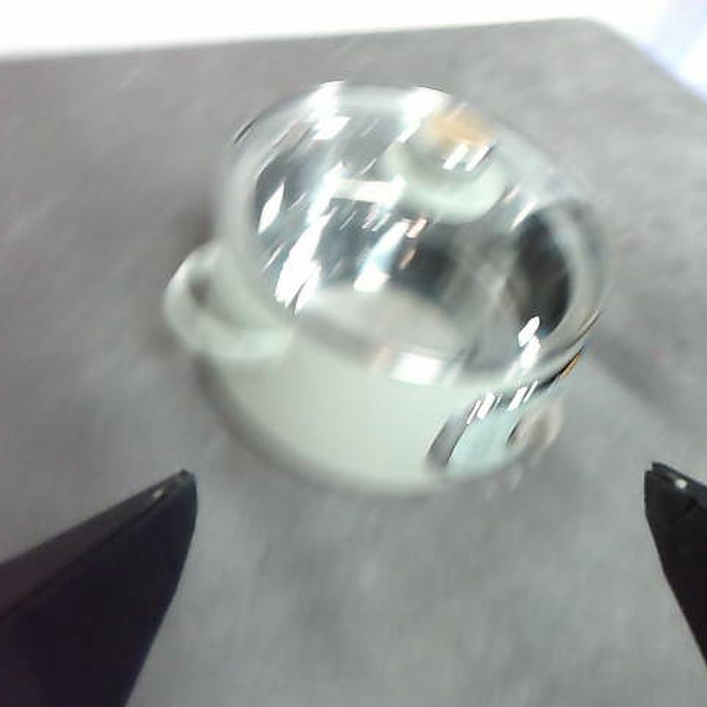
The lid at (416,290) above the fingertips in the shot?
Yes.
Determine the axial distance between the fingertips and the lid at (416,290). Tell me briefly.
About 15.5 inches, forward only.
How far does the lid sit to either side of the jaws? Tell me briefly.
0.2 inches to the left, roughly.
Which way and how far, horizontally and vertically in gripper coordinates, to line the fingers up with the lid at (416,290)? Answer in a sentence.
Go 0.2 inches to the left and 2.6 inches down.
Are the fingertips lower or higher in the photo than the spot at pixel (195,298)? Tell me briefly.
The fingertips are lower in the photo.
